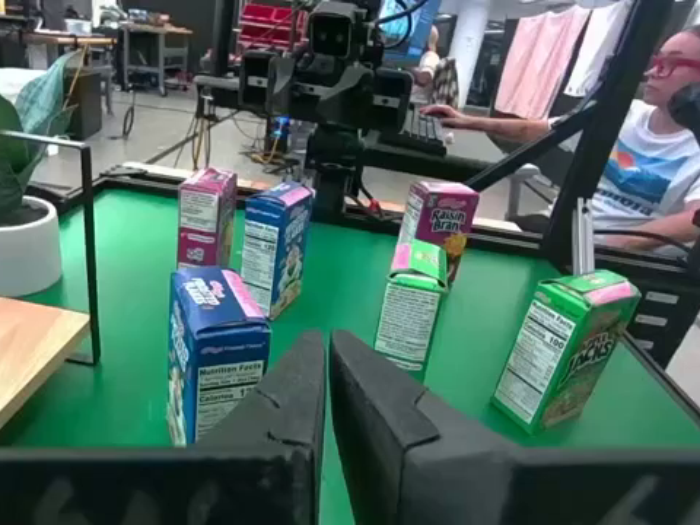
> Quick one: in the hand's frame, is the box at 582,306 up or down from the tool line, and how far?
8.3 cm down
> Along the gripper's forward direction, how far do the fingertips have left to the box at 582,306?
Roughly 20.3 cm
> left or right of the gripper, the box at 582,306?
Right
